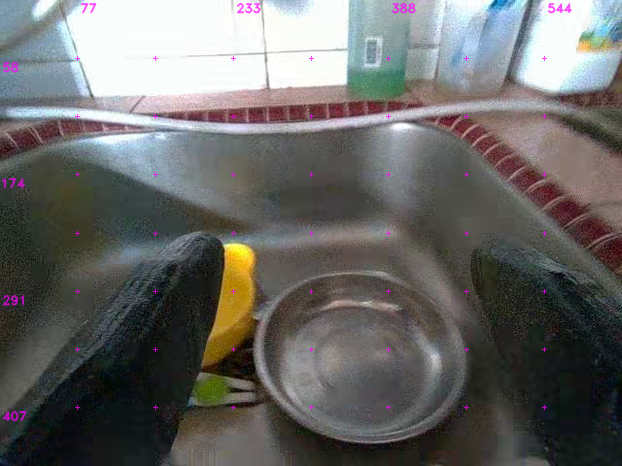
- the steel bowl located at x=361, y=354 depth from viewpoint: 314 mm
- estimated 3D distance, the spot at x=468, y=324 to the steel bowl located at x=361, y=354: 91 mm
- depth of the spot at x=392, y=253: 395 mm
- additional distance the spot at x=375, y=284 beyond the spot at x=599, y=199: 127 mm
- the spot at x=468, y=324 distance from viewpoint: 316 mm
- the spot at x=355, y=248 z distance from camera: 407 mm
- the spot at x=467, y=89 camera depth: 376 mm
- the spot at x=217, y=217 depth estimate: 394 mm
